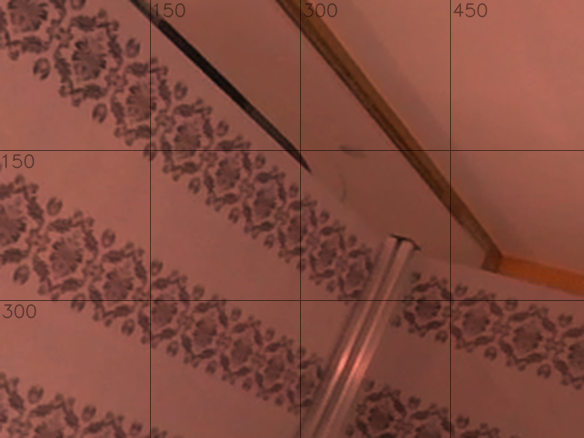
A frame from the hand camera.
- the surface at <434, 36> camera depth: 2.71 metres
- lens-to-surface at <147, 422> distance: 0.72 metres
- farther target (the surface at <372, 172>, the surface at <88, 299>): the surface at <372, 172>
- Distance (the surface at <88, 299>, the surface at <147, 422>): 0.14 metres
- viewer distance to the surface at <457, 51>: 2.72 metres
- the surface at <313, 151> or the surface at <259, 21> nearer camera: the surface at <259, 21>
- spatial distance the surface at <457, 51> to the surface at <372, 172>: 1.33 metres
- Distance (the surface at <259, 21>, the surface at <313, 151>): 1.09 metres
